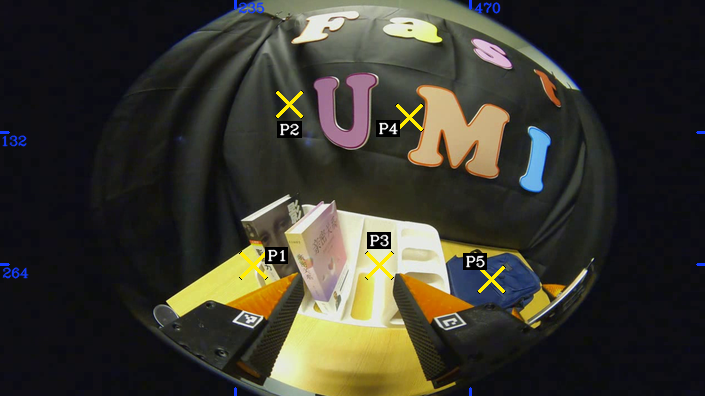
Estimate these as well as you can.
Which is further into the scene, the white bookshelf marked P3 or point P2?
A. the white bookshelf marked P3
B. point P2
B. point P2
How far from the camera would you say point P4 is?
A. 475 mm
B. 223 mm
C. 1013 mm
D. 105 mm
A. 475 mm
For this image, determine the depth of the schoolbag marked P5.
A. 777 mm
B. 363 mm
B. 363 mm
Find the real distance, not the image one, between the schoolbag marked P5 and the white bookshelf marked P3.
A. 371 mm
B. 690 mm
A. 371 mm
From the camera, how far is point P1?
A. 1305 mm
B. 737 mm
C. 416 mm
C. 416 mm
